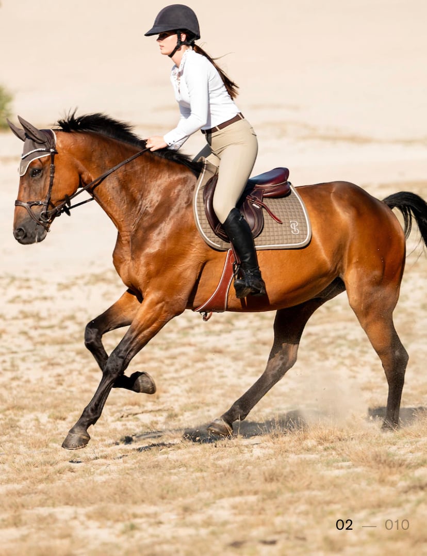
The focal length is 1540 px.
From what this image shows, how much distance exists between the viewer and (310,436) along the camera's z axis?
13375mm

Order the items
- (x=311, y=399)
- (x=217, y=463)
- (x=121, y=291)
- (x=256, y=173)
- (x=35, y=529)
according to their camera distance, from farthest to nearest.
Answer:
(x=256, y=173) > (x=121, y=291) > (x=311, y=399) > (x=217, y=463) > (x=35, y=529)

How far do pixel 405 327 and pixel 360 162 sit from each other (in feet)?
113

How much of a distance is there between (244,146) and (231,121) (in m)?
0.27

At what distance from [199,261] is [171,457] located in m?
1.69

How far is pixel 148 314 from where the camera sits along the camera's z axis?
12797 millimetres

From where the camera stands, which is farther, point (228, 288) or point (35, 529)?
point (228, 288)

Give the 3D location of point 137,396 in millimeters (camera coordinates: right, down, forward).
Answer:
(-986, 1551, 20047)

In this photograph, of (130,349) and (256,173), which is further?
(256,173)

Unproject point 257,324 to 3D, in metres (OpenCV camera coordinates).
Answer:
(0.81, 0.86, 28.39)

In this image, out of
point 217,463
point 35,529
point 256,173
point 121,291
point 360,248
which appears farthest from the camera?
point 256,173

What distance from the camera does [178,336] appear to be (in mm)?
27078

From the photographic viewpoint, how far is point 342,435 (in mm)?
13430

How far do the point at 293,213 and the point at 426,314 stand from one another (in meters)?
14.3

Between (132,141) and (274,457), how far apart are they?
3136mm

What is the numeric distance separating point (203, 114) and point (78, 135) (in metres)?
1.21

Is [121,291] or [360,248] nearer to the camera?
[360,248]

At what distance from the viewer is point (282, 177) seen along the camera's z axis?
14.1m

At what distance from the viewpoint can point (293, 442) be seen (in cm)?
1314

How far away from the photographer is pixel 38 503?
33.1ft

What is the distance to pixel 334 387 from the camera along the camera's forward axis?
19.5 meters

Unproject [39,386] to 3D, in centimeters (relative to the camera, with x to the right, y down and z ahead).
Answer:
(-238, 148, 2109)

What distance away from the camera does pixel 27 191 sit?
1259 centimetres
